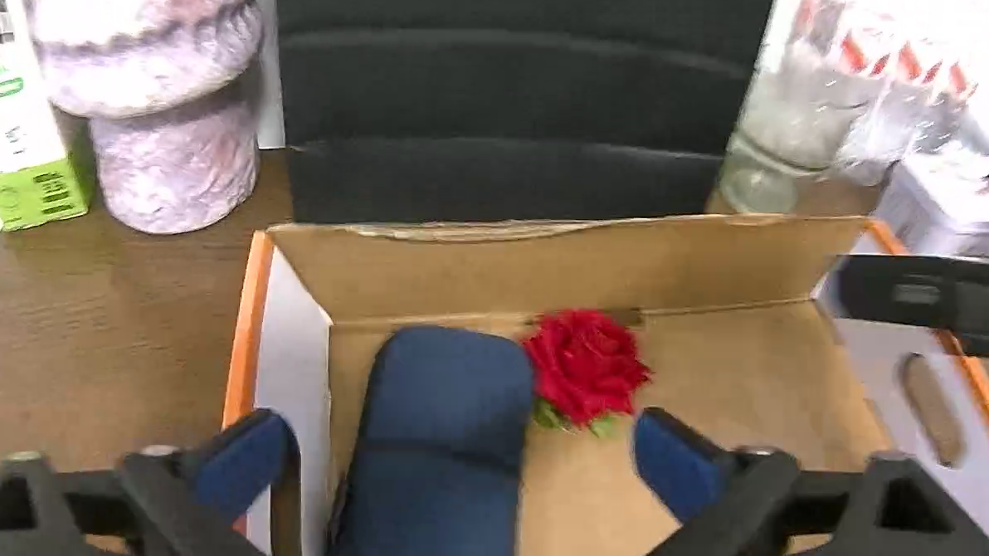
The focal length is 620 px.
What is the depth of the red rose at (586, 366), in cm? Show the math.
Real span ~ 5.4 cm
Edges: (566, 309), (606, 419)
Span in the image = sqrt((606 - 566)**2 + (419 - 309)**2) = 117 px
Distance = focal length * real span / span in the image = 620 * 5.4 / 117 = 28.6 cm
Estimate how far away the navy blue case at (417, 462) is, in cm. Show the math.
Real span ~ 6.6 cm
Edges: (353, 455), (520, 475)
Span in the image = sqrt((520 - 353)**2 + (475 - 455)**2) = 168 px
Distance = focal length * real span / span in the image = 620 * 6.6 / 168 = 24.4 cm
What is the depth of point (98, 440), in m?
0.251
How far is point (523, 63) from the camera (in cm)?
30.1
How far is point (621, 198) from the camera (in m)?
0.358
